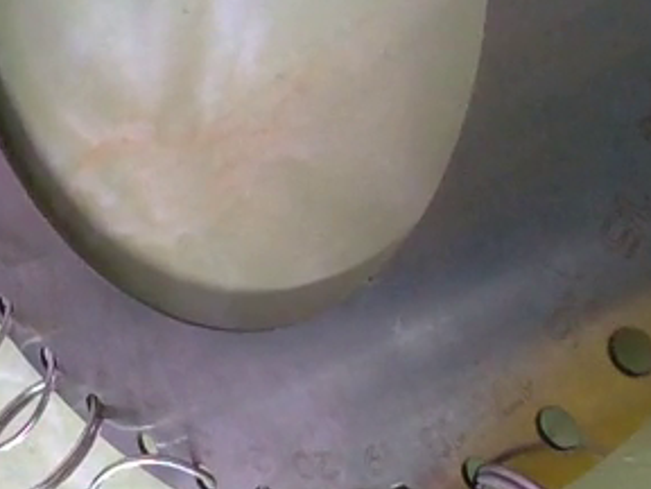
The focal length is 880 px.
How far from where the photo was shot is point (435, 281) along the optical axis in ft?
0.282

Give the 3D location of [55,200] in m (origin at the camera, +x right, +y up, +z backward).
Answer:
(-0.038, 0.006, -0.130)

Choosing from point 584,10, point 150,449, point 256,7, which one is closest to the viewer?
point 584,10

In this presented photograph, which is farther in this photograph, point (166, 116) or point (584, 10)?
point (166, 116)

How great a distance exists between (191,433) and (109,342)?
18mm

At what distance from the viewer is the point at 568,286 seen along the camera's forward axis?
76 millimetres

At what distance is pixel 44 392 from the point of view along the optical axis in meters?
0.146

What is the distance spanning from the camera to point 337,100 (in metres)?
0.092

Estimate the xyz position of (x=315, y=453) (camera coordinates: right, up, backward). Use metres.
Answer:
(-0.001, -0.025, -0.103)

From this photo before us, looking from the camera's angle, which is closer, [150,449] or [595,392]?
[595,392]

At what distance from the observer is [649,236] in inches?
2.76

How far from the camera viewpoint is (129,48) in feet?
0.363

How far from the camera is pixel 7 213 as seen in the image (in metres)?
0.133

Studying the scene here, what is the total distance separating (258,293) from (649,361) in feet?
0.163

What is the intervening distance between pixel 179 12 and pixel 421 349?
48 mm

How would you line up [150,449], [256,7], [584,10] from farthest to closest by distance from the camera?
[150,449]
[256,7]
[584,10]

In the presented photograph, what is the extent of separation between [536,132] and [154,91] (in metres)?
0.053

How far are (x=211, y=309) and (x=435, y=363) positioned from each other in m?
0.037

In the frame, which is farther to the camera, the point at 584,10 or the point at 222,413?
the point at 222,413

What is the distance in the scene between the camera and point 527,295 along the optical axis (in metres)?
0.079

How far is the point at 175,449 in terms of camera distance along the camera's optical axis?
0.122 metres

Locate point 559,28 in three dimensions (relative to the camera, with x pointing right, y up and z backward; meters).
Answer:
(0.019, 0.018, -0.071)
